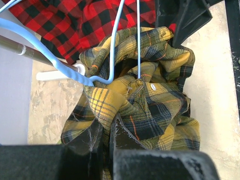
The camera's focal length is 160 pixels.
- Please tell me the depth of the point at [142, 126] as seen from the camera.
[1] 26.8 centimetres
[2] 10.9 centimetres
[3] 17.1 centimetres
[4] 42.0 centimetres
- [3]
- Of the point at [169, 152] and the point at [74, 37], which lies nearer to the camera?
[1] the point at [74, 37]
[2] the point at [169, 152]
- [2]
- Out of the point at [18, 129] and the point at [186, 9], which is closer in?
[1] the point at [186, 9]
[2] the point at [18, 129]
- [1]
- distance from the point at [67, 112] to the point at [169, 152]?
[1] 19.1 centimetres
[2] 103.1 centimetres
[3] 33.5 centimetres
[4] 58.7 centimetres
- [4]
- Check whether the distance from the camera to the point at [67, 112] exceeds 30 centimetres.
[1] No
[2] Yes
- [2]
